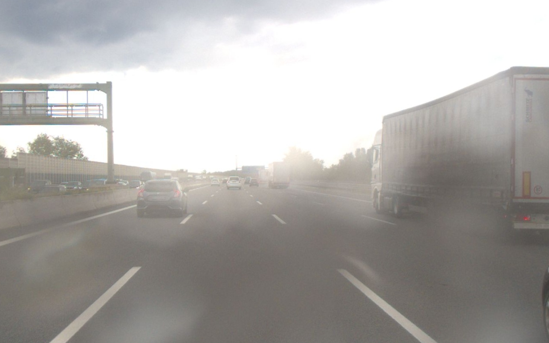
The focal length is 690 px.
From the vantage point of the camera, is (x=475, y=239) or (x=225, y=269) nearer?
(x=225, y=269)

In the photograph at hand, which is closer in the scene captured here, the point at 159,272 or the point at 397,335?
the point at 397,335

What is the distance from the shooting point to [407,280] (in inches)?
413

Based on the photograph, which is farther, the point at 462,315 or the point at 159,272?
the point at 159,272

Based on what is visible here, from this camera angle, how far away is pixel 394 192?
96.8 ft

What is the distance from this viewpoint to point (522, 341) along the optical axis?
6613mm

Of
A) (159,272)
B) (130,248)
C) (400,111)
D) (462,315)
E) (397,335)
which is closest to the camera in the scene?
(397,335)

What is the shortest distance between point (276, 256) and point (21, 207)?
36.8 feet

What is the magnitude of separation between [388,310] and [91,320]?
3361 millimetres

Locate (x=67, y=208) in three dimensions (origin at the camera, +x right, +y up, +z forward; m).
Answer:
(-8.27, -1.41, 27.15)

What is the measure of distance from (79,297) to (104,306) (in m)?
0.74

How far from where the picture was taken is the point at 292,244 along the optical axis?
1597 centimetres

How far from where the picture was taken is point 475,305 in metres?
8.48

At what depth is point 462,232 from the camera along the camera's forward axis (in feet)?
65.8

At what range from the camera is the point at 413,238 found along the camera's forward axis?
17791 mm

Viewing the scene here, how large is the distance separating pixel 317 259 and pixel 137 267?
11.2 ft

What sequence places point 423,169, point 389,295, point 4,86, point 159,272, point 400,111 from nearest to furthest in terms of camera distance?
point 389,295
point 159,272
point 423,169
point 400,111
point 4,86

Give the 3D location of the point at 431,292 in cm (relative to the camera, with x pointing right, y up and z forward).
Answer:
(213, -157, 942)

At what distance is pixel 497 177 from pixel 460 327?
10.8 m

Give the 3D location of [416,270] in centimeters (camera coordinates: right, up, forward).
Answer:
(239, -159, 1172)

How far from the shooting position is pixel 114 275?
35.2 feet

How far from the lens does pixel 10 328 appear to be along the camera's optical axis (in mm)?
6918

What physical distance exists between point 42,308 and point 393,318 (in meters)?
4.06
